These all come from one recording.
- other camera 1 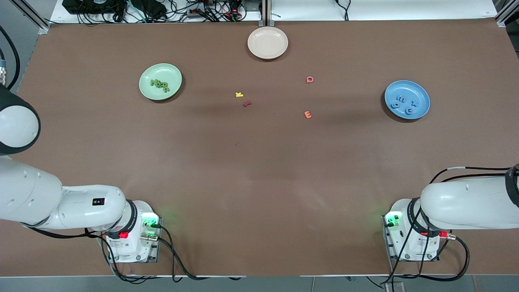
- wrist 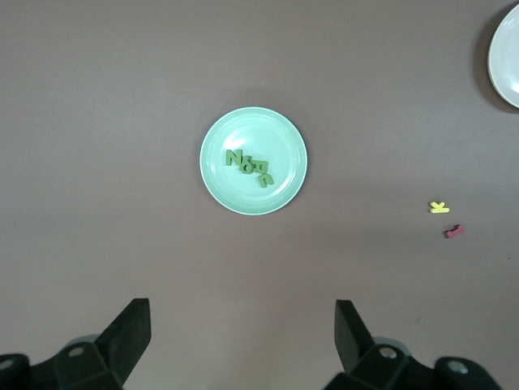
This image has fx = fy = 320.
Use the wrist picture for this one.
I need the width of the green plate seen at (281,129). 7.9 inches.
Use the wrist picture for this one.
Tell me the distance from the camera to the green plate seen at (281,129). 23.1 inches.
